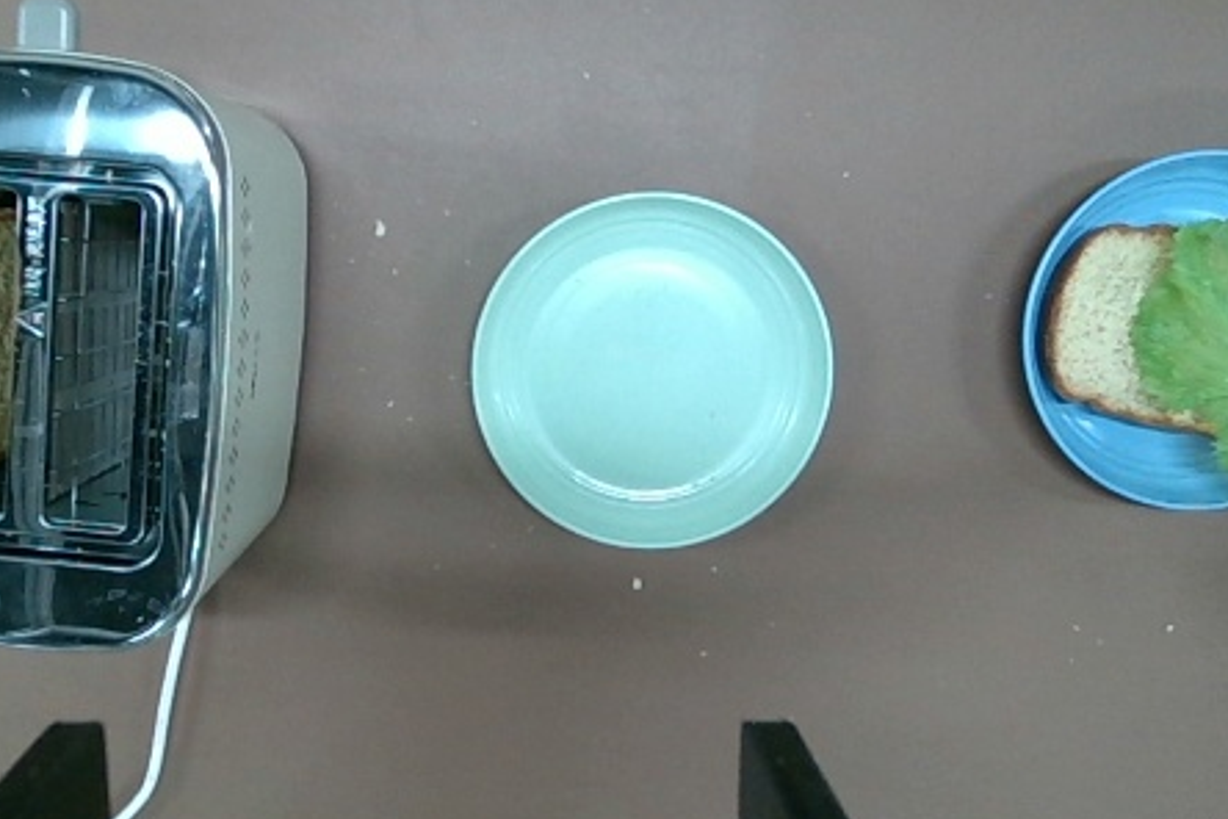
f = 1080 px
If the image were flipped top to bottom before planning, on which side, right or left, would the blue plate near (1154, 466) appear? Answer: Right.
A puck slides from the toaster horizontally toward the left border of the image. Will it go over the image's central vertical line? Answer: No.
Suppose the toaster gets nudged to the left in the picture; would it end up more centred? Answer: No.
